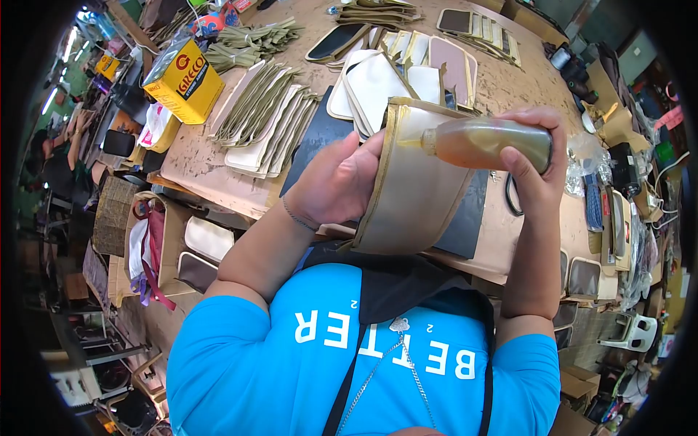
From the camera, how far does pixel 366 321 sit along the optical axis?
0.708 feet

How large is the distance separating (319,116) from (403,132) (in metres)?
0.307

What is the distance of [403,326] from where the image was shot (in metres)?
0.228

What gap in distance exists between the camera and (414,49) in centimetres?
46.1

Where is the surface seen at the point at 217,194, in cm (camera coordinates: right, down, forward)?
(-34.3, -5.1, 48.0)

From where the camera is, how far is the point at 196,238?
0.622m

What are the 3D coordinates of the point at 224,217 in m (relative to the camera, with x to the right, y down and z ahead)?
(-0.812, 0.014, 1.228)

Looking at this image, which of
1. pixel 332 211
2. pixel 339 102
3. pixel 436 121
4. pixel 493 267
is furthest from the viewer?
pixel 339 102

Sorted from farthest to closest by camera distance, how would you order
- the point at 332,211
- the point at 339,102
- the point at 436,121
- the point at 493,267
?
the point at 339,102
the point at 493,267
the point at 332,211
the point at 436,121

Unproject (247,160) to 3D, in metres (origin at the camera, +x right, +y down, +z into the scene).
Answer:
(-0.231, -0.118, 0.431)

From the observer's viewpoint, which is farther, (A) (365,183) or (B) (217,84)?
(B) (217,84)

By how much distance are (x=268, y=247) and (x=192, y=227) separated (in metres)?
0.581

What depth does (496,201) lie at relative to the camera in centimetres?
42.9

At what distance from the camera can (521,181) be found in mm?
156

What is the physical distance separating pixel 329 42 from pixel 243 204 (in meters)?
0.504

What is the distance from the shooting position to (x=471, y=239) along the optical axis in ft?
1.303

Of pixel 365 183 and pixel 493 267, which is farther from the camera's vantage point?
pixel 493 267

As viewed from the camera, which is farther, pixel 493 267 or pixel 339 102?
pixel 339 102

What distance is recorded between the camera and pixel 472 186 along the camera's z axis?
1.363 feet

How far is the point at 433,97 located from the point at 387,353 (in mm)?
477

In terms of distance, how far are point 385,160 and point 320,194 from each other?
0.076 m

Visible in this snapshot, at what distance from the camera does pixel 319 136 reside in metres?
0.447

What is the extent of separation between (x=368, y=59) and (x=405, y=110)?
32.7 centimetres
